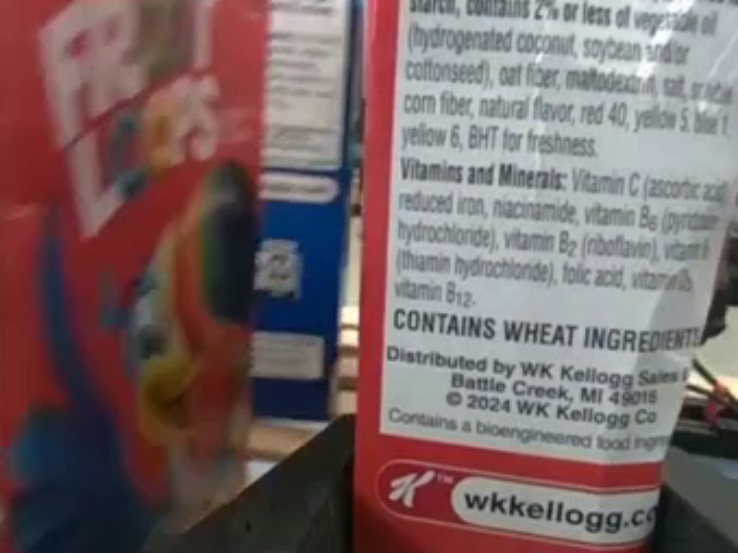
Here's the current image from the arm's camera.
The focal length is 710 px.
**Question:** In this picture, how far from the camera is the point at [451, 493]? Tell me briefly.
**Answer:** The point at [451, 493] lies at roughly 8 cm from the camera.

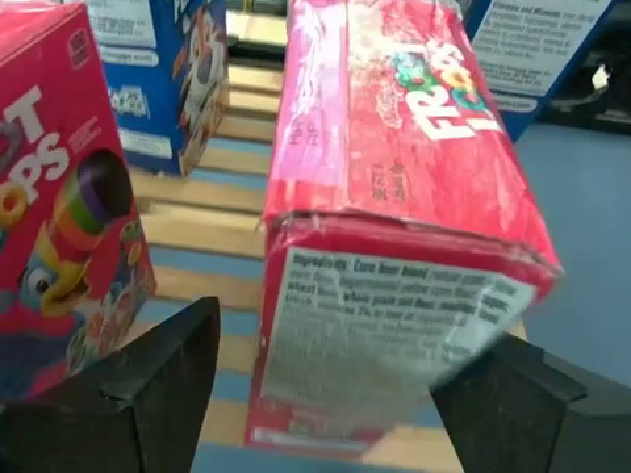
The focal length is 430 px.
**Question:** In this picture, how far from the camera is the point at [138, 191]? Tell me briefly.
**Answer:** The point at [138, 191] lies at roughly 20 cm from the camera.

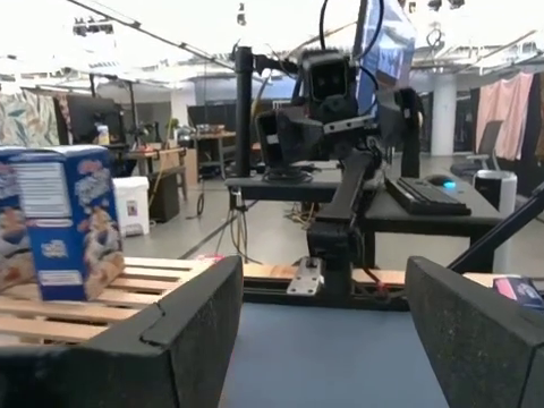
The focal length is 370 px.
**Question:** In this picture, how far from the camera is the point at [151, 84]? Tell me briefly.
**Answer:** The point at [151, 84] lies at roughly 510 cm from the camera.

